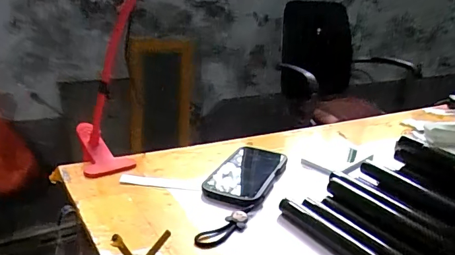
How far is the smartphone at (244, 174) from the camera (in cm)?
58.9
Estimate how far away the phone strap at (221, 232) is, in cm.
46.8
